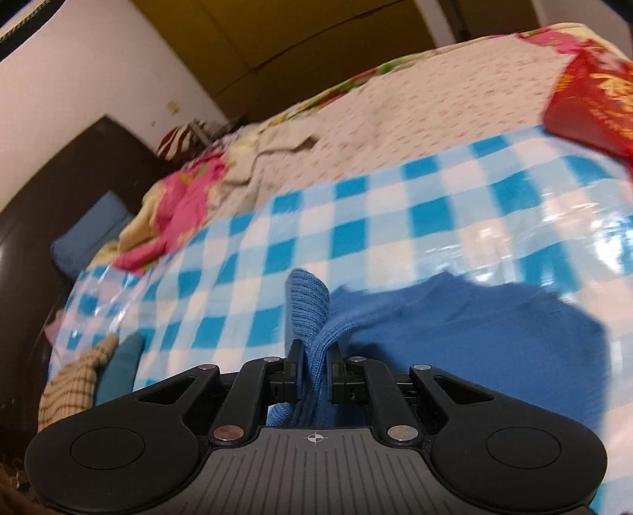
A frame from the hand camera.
### Depth reading at the spot at pixel x=212, y=83?
1885 millimeters

### At which pixel can you see a blue knit sweater, and how far away, in mm?
x=475, y=337, 213 millimeters

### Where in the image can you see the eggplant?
no eggplant in view

### Can you see a blue-and-white checked cover? Yes or no?
yes

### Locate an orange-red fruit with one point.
not in view

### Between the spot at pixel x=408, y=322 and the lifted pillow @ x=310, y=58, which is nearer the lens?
not in this picture

